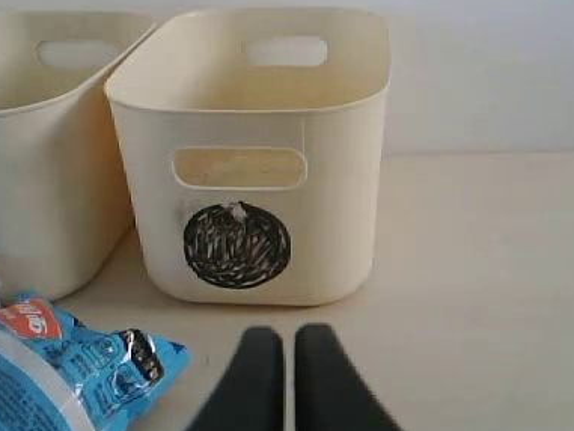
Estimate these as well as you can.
Query: Point to the circle bin, then give the depth in cm.
Result: (250, 148), 42.4cm
Query: What's the straight distance from pixel (549, 238) over to pixel (368, 73)? Tell me briefly.
Result: Around 18.6cm, point to point.
Query: For this image, determine the depth of the blue bag at (9, 421). Tell me briefly.
Result: 33.8cm or so.
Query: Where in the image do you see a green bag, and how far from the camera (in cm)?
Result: I can't find the green bag in this picture.
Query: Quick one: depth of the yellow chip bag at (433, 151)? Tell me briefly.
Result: This photo doesn't show any yellow chip bag.
